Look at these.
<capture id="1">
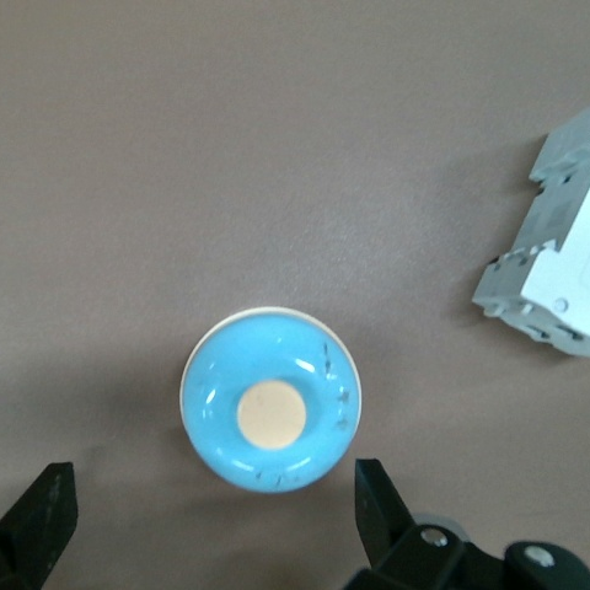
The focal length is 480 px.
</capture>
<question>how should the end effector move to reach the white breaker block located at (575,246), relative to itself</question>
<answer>right by 111 millimeters, up by 77 millimeters and back by 13 millimeters</answer>
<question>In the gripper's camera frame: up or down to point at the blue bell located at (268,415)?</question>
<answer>up</answer>
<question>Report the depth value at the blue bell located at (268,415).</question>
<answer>approximately 140 millimeters</answer>
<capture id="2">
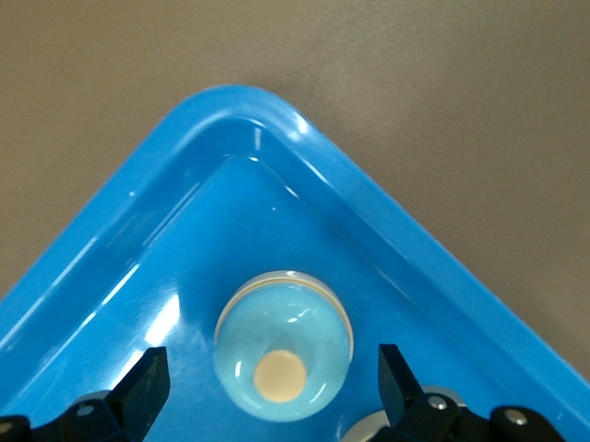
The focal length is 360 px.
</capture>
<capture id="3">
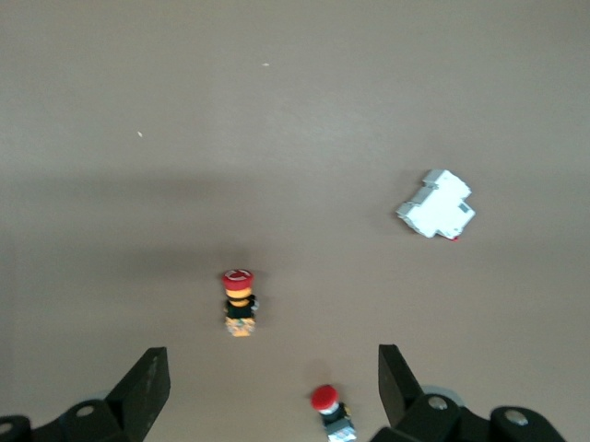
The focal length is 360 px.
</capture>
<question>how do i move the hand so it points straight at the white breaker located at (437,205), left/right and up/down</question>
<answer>right by 182 millimeters and up by 50 millimeters</answer>
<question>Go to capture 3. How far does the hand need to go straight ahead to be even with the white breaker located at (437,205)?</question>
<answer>approximately 271 millimeters</answer>
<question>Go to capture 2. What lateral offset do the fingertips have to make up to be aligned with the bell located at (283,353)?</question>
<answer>right by 5 millimeters</answer>
